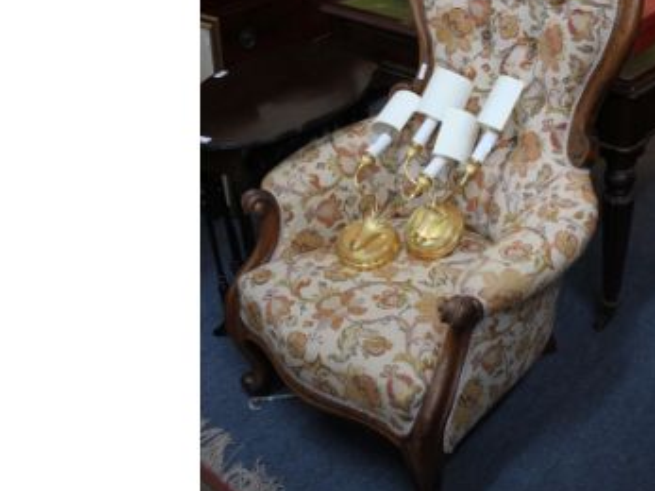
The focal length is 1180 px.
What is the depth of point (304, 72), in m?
3.168
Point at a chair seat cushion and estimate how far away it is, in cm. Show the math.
Location: (357, 325)
Edge pixels: (242, 314), (444, 335)
Size in the image = sqrt((444 - 242)^2 + (335 - 314)^2) = 203 px
Physical size: about 44.7 cm
Distance = focal length * physical size / size in the image = 1180 * 44.7 / 203 = 259.8 cm
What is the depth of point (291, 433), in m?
2.901
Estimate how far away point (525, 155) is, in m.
2.816
